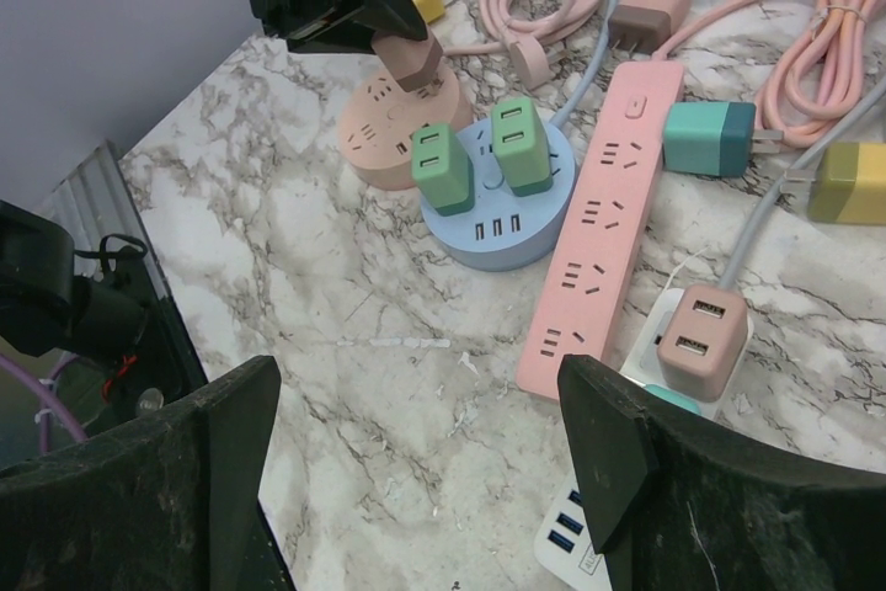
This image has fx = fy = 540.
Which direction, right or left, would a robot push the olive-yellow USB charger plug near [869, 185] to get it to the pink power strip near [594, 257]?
left

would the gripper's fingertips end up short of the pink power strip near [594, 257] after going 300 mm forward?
no

